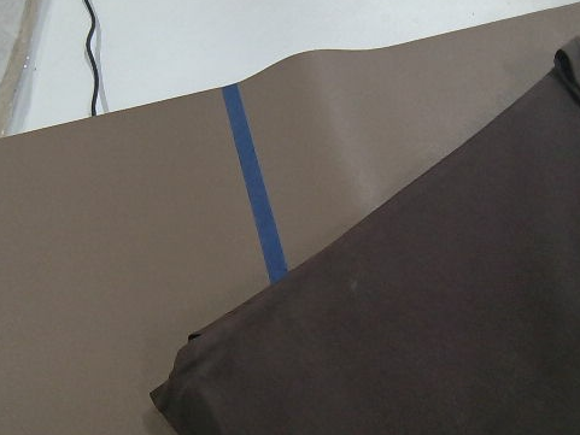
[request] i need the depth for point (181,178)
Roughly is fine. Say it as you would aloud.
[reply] thirty-one centimetres
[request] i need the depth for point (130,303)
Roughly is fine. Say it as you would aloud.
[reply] twenty-eight centimetres
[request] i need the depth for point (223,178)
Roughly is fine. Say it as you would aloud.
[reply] thirty-one centimetres
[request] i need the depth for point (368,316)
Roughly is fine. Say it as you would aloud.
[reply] twenty-seven centimetres
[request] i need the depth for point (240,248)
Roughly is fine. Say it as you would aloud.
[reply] twenty-nine centimetres
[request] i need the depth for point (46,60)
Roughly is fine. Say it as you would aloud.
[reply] fifty-two centimetres
